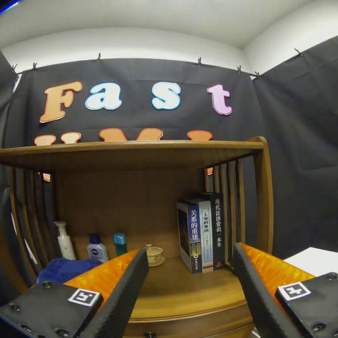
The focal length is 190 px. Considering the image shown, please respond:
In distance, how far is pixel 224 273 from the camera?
43.5 cm

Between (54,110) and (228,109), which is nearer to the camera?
(54,110)

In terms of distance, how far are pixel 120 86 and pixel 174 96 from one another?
373 mm

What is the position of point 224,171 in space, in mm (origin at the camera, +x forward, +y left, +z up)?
(521, -161, -9)

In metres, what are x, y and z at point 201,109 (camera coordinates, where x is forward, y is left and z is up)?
(1.208, -0.214, 0.473)

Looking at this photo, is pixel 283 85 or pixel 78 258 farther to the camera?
pixel 283 85

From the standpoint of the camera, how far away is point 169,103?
115.0 centimetres

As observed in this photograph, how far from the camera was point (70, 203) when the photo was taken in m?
0.58

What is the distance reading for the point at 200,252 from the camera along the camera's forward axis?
459mm

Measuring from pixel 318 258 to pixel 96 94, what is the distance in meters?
1.57

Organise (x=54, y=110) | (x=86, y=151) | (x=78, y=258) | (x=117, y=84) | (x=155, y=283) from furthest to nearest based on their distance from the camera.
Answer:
(x=117, y=84), (x=54, y=110), (x=78, y=258), (x=155, y=283), (x=86, y=151)

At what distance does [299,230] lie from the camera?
0.95 metres

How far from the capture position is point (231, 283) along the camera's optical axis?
0.37 metres

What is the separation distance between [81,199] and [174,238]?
0.36 meters

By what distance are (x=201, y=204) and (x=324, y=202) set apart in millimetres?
915

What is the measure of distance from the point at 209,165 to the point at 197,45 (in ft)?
5.53

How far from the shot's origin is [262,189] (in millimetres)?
331

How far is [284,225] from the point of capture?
1.08 metres

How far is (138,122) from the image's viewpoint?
1079 millimetres

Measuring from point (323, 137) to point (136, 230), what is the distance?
1.20m

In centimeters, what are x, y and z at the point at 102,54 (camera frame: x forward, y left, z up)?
(119.0, 58.5, 108.3)

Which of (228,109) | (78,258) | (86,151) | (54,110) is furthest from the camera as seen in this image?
(228,109)

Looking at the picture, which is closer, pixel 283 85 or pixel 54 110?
pixel 54 110
